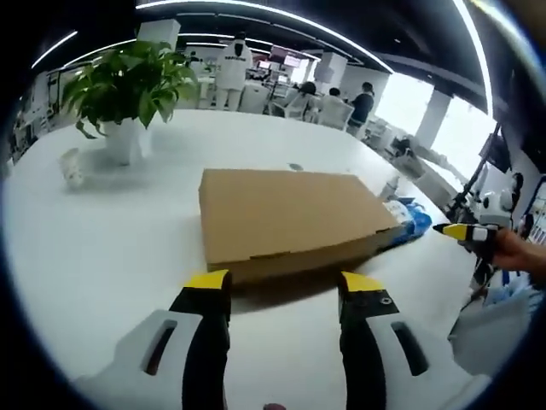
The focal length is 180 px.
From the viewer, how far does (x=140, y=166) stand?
348 mm

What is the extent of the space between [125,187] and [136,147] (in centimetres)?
11.6

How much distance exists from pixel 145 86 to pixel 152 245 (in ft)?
1.061

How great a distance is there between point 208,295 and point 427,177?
2484mm

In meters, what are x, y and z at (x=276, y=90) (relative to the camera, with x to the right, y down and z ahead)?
(-0.064, -1.888, 2.803)

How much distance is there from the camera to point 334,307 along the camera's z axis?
0.218 m

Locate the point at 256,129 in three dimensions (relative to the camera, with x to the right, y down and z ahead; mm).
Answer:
(-101, -289, 720)

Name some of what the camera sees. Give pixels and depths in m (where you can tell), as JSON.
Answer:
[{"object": "cardboard box", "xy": [286, 218], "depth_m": 0.214}, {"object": "glossy white bench", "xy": [102, 248]}]

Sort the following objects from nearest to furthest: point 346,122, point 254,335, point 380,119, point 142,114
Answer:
point 254,335 < point 142,114 < point 346,122 < point 380,119

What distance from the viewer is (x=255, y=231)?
0.618 ft

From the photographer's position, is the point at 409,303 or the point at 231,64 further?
the point at 231,64

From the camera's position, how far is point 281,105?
8.511 ft

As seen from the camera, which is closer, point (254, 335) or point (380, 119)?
point (254, 335)

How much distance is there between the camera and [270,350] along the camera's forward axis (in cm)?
15.5

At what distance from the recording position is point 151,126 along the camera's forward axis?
0.541m

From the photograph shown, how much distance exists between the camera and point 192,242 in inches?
9.81

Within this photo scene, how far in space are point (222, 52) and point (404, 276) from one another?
2.943m

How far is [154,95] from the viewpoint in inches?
11.03
